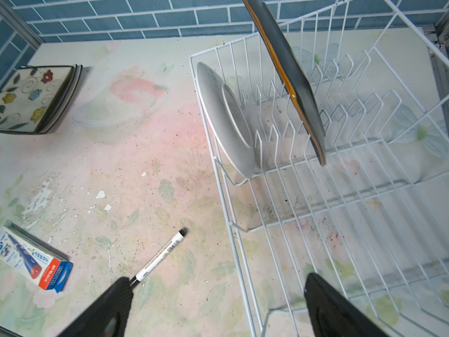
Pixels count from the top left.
Measured from the fingertips, the glossy black plate at (291,79) is 6.5 inches away.
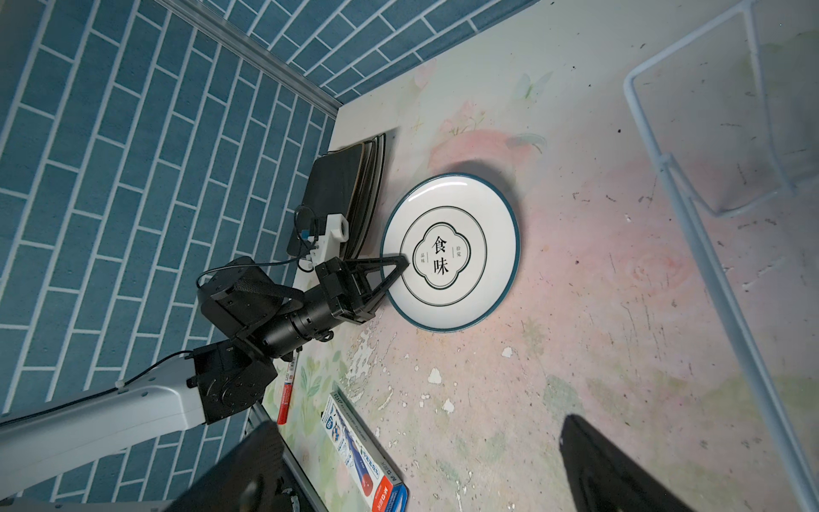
Measured from the fingertips, the round plate at (450,253) is 11.1 inches away.
